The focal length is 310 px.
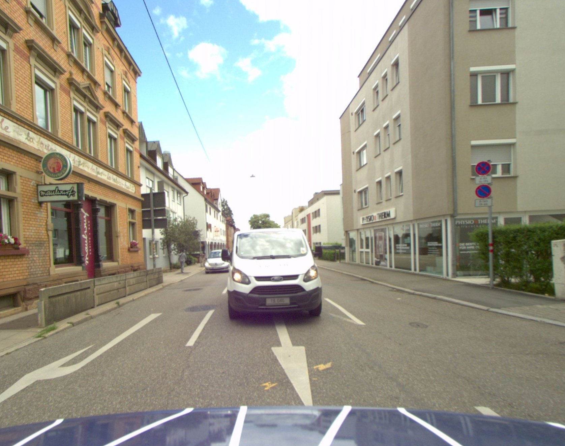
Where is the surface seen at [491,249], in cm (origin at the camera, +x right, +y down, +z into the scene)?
(592, 83, 968)

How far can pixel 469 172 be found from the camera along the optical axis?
12.8 metres

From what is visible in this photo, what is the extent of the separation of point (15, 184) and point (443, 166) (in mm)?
14333

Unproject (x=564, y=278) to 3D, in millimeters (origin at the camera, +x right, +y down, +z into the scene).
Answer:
(6255, 1316, 7713)

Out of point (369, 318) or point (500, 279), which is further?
point (500, 279)

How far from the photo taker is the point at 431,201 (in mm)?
13796

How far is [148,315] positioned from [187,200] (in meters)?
38.3

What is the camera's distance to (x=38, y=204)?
7.97 metres

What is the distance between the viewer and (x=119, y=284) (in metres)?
9.27

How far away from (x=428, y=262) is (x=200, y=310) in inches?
435

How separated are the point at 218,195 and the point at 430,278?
52171mm

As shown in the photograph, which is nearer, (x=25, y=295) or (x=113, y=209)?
(x=25, y=295)

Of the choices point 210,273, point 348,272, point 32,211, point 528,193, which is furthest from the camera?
point 210,273

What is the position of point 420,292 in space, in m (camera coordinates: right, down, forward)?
(4.40, 2.33, 10.53)

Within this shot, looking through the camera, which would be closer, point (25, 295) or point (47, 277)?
point (25, 295)

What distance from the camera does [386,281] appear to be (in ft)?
44.1

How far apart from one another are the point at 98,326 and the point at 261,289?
4.47 m

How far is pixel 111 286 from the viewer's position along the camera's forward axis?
8.62 m

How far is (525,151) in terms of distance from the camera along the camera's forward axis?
13045mm

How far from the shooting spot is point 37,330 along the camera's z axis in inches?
215

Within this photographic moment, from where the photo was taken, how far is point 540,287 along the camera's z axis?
869 cm

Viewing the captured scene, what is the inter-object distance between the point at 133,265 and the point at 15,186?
314 inches

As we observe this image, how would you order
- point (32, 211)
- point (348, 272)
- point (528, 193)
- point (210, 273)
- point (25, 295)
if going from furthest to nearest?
1. point (210, 273)
2. point (348, 272)
3. point (528, 193)
4. point (32, 211)
5. point (25, 295)
